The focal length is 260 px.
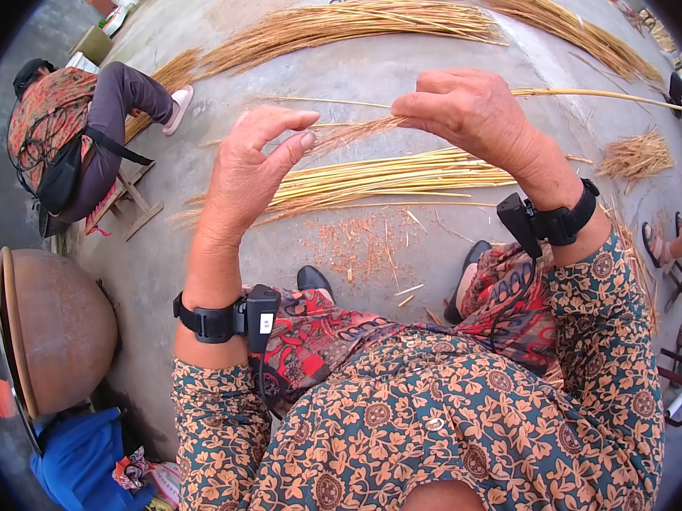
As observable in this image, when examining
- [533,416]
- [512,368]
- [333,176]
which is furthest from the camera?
[333,176]

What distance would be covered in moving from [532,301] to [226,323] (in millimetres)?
352

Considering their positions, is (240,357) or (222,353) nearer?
(222,353)

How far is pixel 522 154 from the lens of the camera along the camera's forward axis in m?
0.163

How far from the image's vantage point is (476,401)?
0.175 metres

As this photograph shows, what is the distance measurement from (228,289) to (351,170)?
549 mm

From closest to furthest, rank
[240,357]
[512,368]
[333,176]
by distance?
[512,368] < [240,357] < [333,176]

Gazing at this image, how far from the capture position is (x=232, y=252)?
214mm

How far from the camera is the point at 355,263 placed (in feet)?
2.312

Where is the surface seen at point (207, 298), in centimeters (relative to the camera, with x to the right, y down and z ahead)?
(-11.9, 3.7, 21.0)

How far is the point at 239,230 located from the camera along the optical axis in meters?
0.208

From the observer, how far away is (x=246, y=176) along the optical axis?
0.188 metres

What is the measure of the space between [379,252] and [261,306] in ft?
1.619

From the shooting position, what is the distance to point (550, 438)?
0.106m

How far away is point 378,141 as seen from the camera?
71.0cm

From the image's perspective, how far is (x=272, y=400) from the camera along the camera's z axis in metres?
0.322

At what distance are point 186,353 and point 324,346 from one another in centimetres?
21.5

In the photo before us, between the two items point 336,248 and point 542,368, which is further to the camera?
point 336,248

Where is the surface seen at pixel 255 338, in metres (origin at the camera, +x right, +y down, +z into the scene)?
(-0.088, 0.085, 0.250)

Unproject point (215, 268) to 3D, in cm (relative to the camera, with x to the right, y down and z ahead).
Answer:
(-10.7, 1.0, 20.5)

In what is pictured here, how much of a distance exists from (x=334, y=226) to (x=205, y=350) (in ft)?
1.769

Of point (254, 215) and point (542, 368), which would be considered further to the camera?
point (542, 368)

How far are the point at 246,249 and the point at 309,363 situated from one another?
1.636 ft
